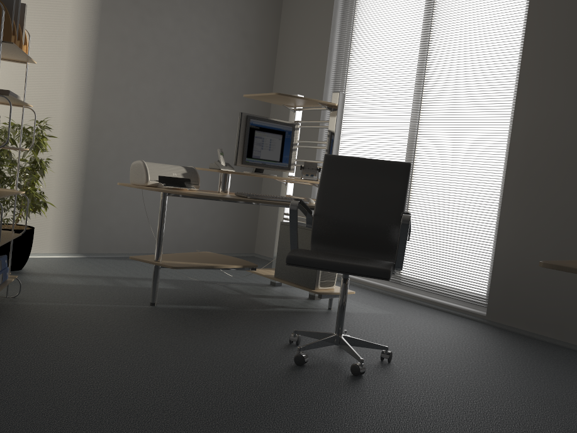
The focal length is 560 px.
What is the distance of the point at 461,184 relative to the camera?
4342 mm

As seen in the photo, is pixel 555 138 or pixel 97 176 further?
pixel 97 176

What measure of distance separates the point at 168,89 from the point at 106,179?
40.9 inches

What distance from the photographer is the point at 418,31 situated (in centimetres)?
487

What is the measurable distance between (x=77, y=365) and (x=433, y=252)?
3125 millimetres

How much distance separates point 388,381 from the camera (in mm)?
2599

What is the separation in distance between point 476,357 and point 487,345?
32 centimetres

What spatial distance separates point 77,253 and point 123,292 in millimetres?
1353

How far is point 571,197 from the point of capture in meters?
3.66

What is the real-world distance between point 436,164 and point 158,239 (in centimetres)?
245

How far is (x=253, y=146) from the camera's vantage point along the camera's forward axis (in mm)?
3984

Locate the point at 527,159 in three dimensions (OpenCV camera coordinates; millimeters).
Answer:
(1680, -400, 3892)

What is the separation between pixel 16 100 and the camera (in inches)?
114

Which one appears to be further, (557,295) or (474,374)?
(557,295)

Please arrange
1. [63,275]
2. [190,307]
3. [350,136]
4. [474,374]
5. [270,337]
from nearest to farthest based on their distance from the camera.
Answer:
1. [474,374]
2. [270,337]
3. [190,307]
4. [63,275]
5. [350,136]

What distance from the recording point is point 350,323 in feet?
11.8

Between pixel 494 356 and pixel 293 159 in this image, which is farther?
pixel 293 159

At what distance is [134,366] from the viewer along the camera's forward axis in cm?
242

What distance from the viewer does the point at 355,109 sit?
539 cm

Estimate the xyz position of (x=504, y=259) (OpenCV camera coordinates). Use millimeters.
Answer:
(1554, 310, 3985)

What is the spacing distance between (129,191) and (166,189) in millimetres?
1802

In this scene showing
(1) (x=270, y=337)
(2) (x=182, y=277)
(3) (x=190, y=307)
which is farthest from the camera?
(2) (x=182, y=277)

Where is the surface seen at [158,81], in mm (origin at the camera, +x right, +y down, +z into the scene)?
(-1206, -1250, 5181)
